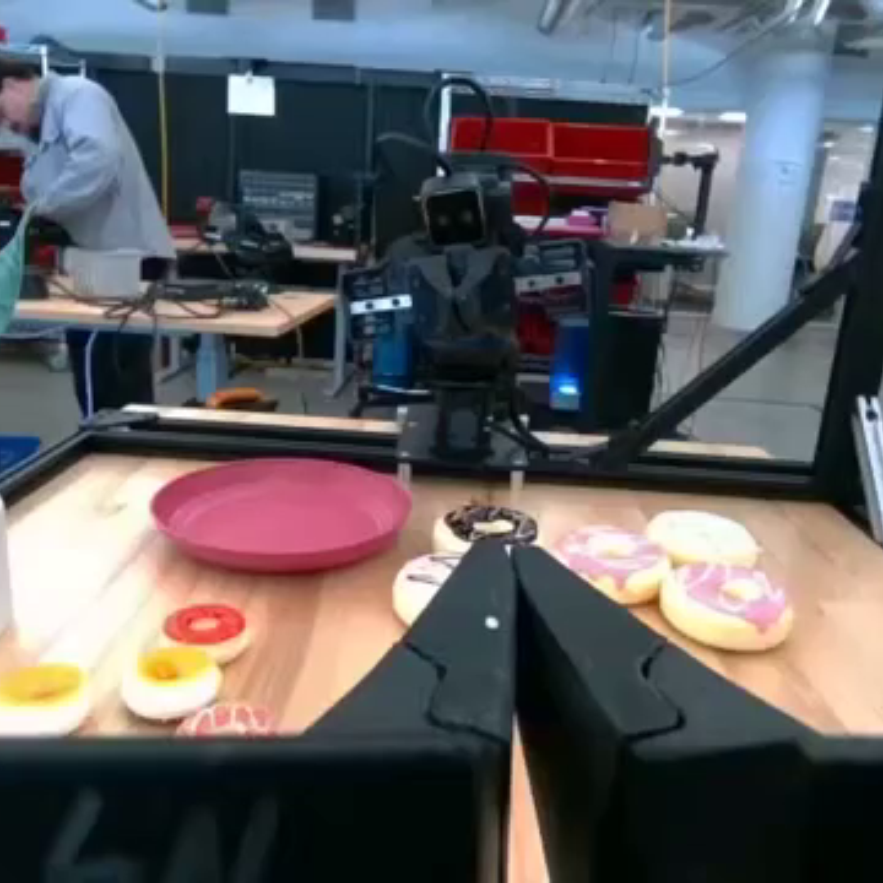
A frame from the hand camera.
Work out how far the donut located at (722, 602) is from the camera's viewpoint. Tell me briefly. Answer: Measured from the camera, the donut located at (722, 602) is 493 millimeters away.
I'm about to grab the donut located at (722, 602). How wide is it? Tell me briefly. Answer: The donut located at (722, 602) is roughly 79 millimeters across.
